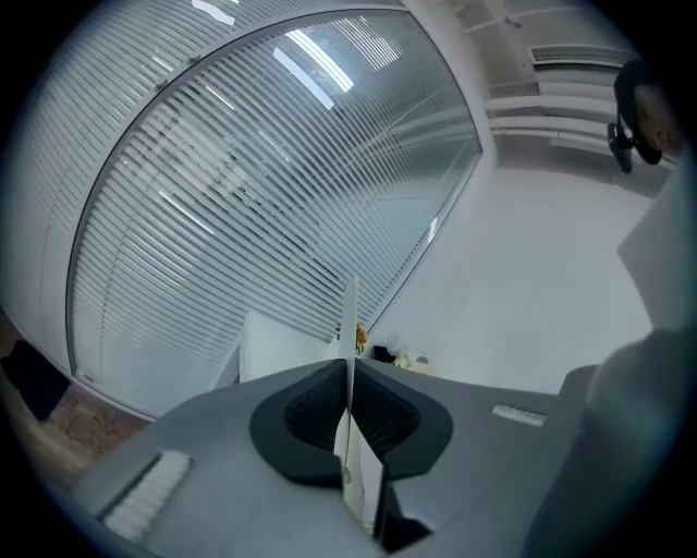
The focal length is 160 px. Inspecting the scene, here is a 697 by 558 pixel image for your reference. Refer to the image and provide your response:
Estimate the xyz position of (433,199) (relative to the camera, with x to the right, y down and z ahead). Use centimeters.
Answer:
(43.8, -39.9, 73.8)

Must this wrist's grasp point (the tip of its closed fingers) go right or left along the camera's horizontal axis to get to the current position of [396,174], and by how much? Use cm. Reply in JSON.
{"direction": "right", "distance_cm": 18.1}

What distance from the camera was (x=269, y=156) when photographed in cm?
33.8

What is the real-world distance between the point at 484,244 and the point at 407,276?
1.787 ft

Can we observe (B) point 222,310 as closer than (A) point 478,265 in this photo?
Yes

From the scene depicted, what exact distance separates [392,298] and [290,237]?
1.737 feet

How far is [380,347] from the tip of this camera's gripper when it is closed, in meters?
0.745

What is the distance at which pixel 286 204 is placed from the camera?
0.410 metres

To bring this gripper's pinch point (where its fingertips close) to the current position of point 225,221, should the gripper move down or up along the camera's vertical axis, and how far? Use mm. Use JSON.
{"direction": "up", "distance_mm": 191}

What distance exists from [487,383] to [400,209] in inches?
33.45

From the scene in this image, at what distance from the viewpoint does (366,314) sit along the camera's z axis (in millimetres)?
727

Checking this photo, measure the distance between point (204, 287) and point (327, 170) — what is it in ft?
1.545

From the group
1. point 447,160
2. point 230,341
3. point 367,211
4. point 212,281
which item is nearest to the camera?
point 212,281

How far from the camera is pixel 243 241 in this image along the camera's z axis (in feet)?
1.243

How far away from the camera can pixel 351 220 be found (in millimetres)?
534

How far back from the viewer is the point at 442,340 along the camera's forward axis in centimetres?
73.8

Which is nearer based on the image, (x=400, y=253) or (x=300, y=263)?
(x=300, y=263)

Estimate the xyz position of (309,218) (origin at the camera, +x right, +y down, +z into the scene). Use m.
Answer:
(-0.113, -0.174, 0.459)

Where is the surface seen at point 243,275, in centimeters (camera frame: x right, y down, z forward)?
(-28.6, -0.7, 40.3)

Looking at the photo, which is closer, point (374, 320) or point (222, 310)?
point (222, 310)

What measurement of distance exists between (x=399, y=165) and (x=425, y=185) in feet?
0.652

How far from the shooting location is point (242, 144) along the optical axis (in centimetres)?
29.0

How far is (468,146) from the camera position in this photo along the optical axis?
787 millimetres

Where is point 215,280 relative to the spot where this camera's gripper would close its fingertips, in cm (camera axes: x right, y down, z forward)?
(-35.6, -4.6, 25.0)

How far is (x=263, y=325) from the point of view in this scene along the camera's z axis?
0.422 m

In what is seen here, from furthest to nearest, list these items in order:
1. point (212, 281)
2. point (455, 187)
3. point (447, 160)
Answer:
point (455, 187) > point (447, 160) > point (212, 281)

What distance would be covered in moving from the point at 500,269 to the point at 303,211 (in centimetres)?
98.0
